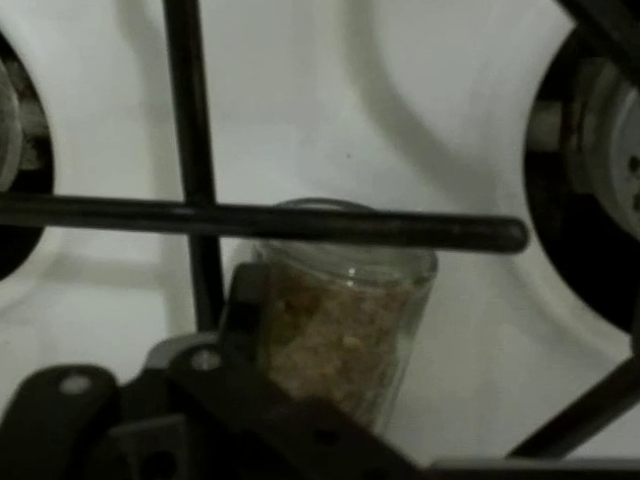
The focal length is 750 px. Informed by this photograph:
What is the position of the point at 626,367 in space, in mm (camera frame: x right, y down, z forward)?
(57, 24, 140)

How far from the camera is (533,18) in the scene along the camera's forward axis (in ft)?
0.545

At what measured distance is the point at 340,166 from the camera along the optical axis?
0.624 ft

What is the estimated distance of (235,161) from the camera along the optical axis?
0.196 meters

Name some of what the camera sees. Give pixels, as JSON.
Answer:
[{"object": "clear glass spice bottle", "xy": [344, 321]}]

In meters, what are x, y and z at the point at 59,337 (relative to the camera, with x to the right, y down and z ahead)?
(-0.081, 0.030, 0.233)

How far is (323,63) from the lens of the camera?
18.2 cm

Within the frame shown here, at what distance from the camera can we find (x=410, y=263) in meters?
0.165

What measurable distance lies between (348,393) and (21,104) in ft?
0.431

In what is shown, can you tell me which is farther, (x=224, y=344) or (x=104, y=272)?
(x=104, y=272)

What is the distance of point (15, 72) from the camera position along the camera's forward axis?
0.219 meters

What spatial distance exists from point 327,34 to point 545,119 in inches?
2.26

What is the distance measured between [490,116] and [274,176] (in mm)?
57

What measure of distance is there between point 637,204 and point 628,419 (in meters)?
0.067

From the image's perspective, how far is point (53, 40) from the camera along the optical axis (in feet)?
0.646

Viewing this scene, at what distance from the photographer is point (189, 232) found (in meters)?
0.149

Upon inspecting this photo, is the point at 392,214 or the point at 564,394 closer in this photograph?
the point at 392,214

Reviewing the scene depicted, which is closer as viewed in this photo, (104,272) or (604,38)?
(604,38)
